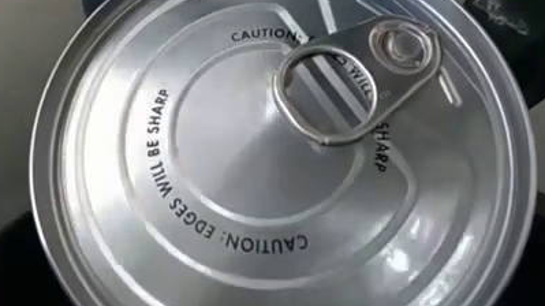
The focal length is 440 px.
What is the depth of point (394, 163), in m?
0.077
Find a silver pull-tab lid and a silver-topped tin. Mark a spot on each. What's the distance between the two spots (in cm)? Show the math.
Silver pull-tab lid: pixel (391, 47), depth ≈ 8.2 cm
Silver-topped tin: pixel (232, 231), depth ≈ 7.5 cm
Difference in the image plane ≈ 4.4 cm
Depth difference = 8.2 − 7.5 = 0.7 cm
Total distance = √(difference in the image plane² + depth difference²) = √(4.4² + 0.7²) = 4.5 cm
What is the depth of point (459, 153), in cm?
7.7
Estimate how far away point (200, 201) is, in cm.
7.7
